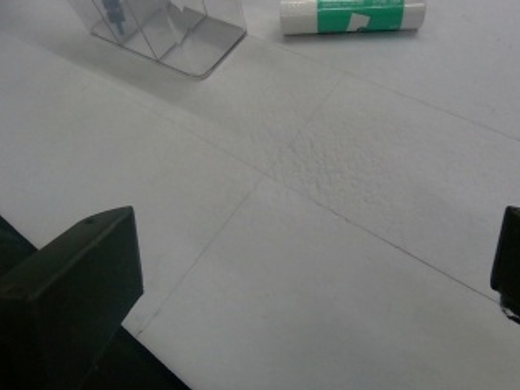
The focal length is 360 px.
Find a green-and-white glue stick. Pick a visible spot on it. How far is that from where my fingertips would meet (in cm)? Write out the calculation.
Where the fingertips would meet: at (310, 217), depth ~ 11.2 cm
Green-and-white glue stick: at (310, 17), depth ~ 24.2 cm
Ahead = object depth - fingertip depth = 24.2 - 11.2 = 13.0 cm
Right of the fingertips ~ 1.0 cm
Down from the fingertips ~ -12.8 cm
Distance = sqrt(ahead**2 + right**2 + down**2) = sqrt(13.0**2 + 1.0**2 + (-12.8)**2) = 18.3 cm
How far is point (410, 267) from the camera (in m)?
0.176
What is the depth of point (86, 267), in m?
0.068
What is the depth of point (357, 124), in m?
0.219
